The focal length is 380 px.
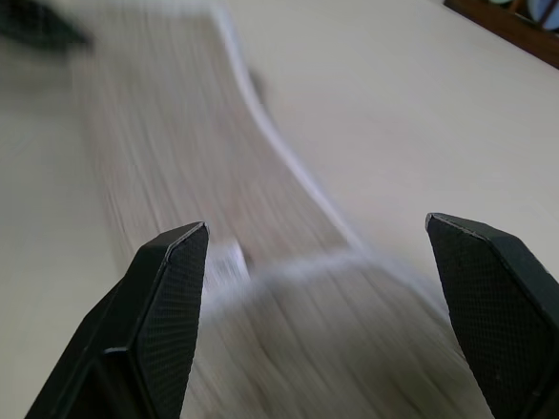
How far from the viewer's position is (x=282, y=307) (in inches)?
6.33

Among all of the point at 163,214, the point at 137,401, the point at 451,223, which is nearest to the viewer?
the point at 137,401

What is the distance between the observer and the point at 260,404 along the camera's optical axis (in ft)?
0.436

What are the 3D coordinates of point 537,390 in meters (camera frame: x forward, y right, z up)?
(0.060, 0.042, -0.030)

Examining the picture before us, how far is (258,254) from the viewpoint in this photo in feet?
0.600

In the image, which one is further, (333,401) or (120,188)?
(120,188)

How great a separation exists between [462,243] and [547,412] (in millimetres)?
35

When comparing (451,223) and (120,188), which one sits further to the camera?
(120,188)

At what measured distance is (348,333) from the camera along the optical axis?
0.154 meters

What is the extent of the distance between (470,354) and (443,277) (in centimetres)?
2.1

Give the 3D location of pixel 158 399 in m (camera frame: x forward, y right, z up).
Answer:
(0.065, -0.021, -0.033)

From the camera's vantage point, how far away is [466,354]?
0.268ft

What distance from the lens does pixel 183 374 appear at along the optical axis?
7.7 cm

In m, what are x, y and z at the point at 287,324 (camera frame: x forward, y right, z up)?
(0.155, 0.003, -0.048)

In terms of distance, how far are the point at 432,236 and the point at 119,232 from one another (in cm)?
14.6

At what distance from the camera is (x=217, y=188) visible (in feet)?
0.697

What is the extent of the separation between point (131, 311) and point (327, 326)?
10.8 cm

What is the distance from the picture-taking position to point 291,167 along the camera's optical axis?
234 mm

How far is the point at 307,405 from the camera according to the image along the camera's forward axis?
133 millimetres

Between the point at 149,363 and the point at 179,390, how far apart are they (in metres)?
0.016

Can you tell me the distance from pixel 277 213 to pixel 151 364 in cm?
14.6

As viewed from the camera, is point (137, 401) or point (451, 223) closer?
point (137, 401)

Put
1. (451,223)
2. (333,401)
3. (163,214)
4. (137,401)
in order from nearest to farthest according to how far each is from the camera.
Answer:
1. (137,401)
2. (451,223)
3. (333,401)
4. (163,214)
